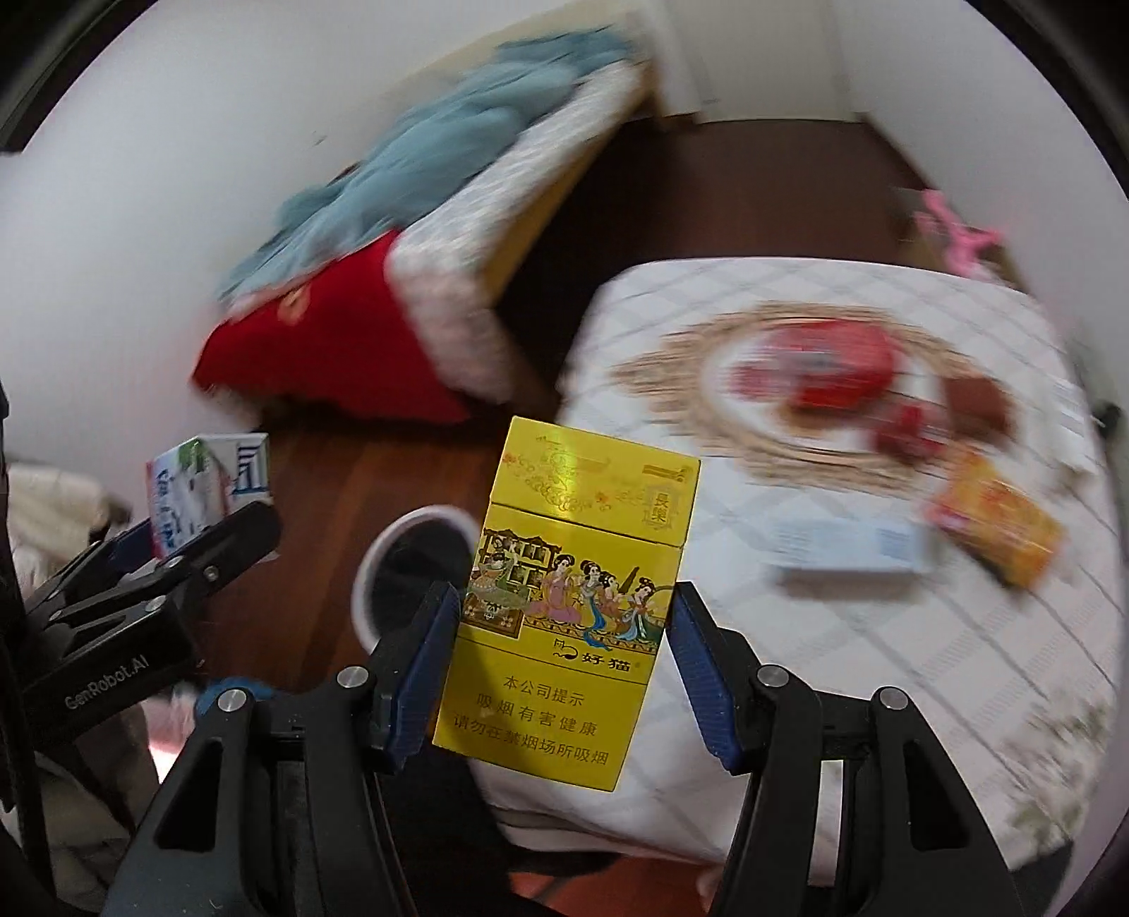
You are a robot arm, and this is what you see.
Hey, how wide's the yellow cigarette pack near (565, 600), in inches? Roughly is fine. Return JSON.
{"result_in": 2}

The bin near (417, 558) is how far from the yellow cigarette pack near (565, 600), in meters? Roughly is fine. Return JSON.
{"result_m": 0.66}

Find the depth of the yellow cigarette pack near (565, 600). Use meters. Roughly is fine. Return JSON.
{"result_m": 0.11}

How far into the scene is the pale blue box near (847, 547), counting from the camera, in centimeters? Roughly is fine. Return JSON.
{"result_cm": 23}

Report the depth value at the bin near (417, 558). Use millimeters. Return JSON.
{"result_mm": 708}

